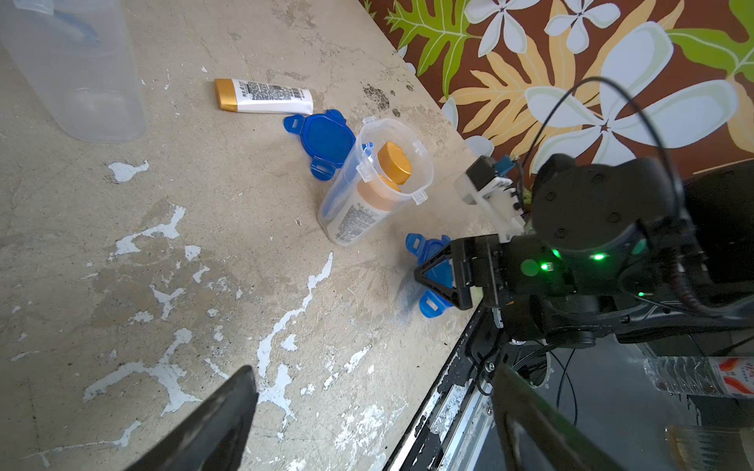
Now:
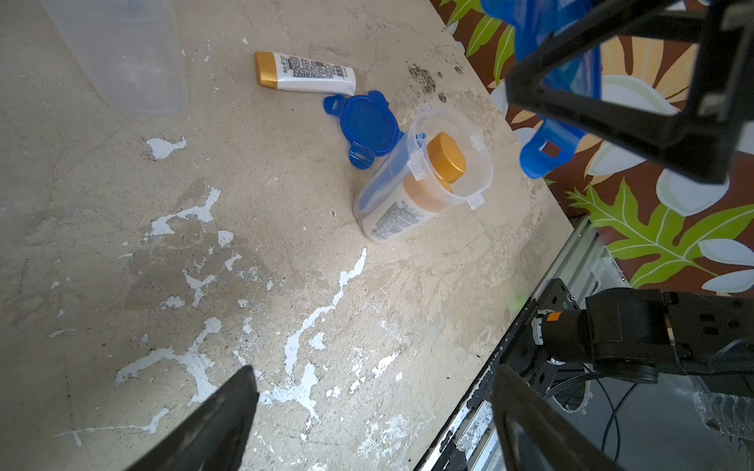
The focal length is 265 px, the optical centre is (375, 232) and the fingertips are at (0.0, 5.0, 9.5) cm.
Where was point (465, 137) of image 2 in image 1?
[409, 144]
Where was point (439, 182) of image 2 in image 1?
[386, 183]
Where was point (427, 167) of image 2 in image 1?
[373, 170]
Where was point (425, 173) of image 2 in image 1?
[372, 175]
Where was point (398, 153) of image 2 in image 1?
[350, 161]
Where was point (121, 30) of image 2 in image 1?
[81, 64]
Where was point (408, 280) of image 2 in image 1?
[374, 279]
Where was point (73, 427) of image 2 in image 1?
[40, 448]
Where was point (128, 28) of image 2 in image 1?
[88, 62]
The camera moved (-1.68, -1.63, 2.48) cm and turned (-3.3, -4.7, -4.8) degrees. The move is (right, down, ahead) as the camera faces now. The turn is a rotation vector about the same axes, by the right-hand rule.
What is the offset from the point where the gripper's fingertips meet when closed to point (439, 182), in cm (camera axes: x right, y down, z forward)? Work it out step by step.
In image 1: (386, 183)
Lens distortion: small
Without the rotation = (386, 183) rotated by (3.3, 4.7, 4.8) degrees = (413, 169)
Parallax in x = 413 - 439 = -26 px
Pixels from centre = 413 - 375 = 38 px
Depth = (focal length * move right - pixels from centre * move ahead) / parallax = (265 * (-1.68) - 38 * 2.48) / (-26) = (-445.2 - 94.24) / (-26) = -539.44 / (-26) = 20.7 cm
Right of the camera ≈ 5.0 cm
Down from the camera ≈ -3.7 cm
From the fingertips = (right, down, depth) - fingertips = (5.0, -3.7, 20.7) - (0.0, 5.0, 9.5) = (5.0, -8.7, 11.2) cm
Between the fingers? no
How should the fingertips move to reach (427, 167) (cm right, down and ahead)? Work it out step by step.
In image 1: (373, 170)
Lens distortion: small
Without the rotation = (373, 170) rotated by (3.3, 4.7, 4.8) degrees = (401, 154)
Parallax in x = 401 - 427 = -26 px
Pixels from centre = 401 - 375 = 26 px
Depth = (focal length * move right - pixels from centre * move ahead) / parallax = (265 * (-1.68) - 26 * 2.48) / (-26) = (-445.2 - 64.48) / (-26) = -509.68 / (-26) = 19.6 cm
Right of the camera ≈ 3.8 cm
Down from the camera ≈ -4.5 cm
From the fingertips = (right, down, depth) - fingertips = (3.8, -4.5, 19.6) - (0.0, 5.0, 9.5) = (3.8, -9.5, 10.1) cm
Between the fingers? no
